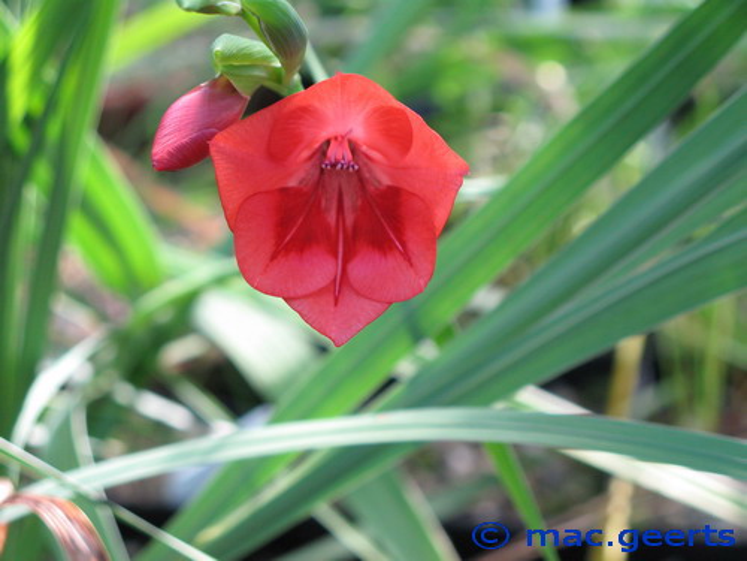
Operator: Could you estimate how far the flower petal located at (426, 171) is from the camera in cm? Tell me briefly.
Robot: About 24.2 cm.
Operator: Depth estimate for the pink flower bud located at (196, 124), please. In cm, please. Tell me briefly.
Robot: Looks like 24.4 cm.
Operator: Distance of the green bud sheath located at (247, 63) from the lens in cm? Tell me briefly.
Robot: Roughly 24.4 cm.
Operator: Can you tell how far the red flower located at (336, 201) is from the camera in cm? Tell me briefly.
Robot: The depth is 25.9 cm.
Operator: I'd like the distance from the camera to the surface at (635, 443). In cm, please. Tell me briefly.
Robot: 25.5 cm, roughly.
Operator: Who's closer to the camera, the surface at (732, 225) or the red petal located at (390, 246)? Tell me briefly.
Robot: The red petal located at (390, 246) is the nearer one.
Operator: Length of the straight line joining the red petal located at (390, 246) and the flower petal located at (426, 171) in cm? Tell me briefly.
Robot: They're about 1.8 cm apart.
